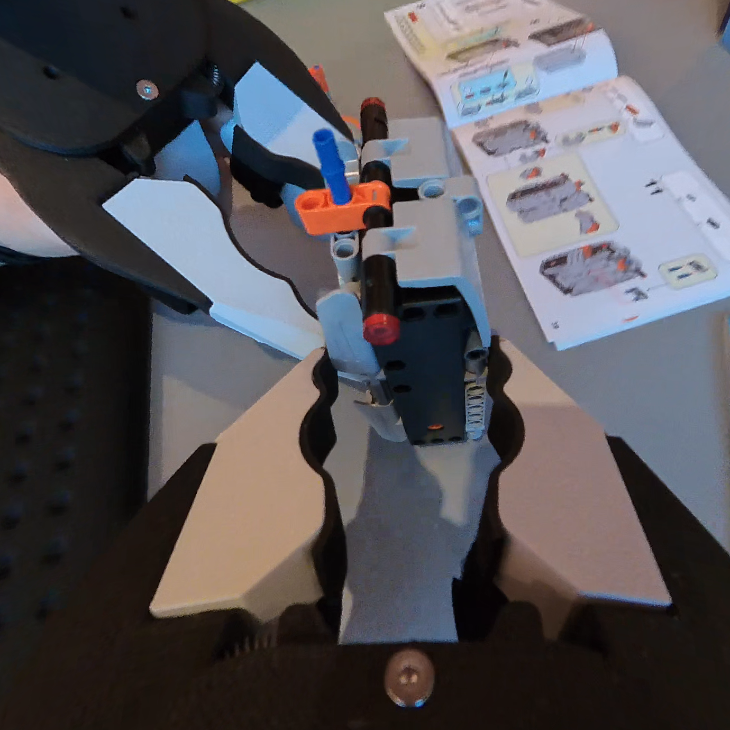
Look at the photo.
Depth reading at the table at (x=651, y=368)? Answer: 19.0 cm
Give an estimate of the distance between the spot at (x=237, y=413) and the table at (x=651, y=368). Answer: 21.2 cm
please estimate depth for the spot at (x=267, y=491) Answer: 8.2 cm
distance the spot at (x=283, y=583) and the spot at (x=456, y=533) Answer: 13.2 cm
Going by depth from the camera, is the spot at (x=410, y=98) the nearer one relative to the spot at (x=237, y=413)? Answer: no
